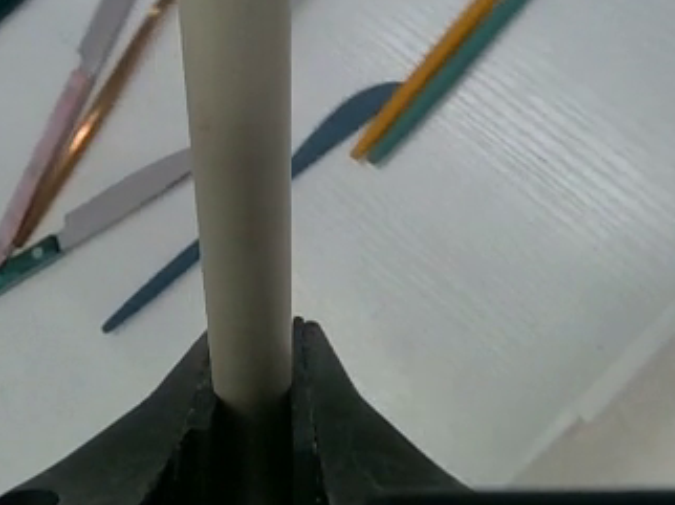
Prompt: how far away is the point at x=114, y=162 from the camera in this shot
(in cm) Digits only.
Response: 41.5

Prompt: Is the point at x=267, y=110 more than 20 centimeters from where the picture was taken? Yes or no?
Response: No.

Prompt: Between the point at x=267, y=110 and the point at x=101, y=313, how far is it? (in cm) Digits only.
Response: 34.2

Prompt: Could you figure out which of the point at x=520, y=342 and the point at x=164, y=315 is farther away?
Response: point at x=164, y=315

Prompt: Please identify which of the point at x=399, y=231 and the point at x=101, y=313 is nearest the camera.
Response: point at x=399, y=231

Prompt: Straight-line distance, the point at x=520, y=342 to the point at x=399, y=231? (in cm) Digits only.
Response: 6.6

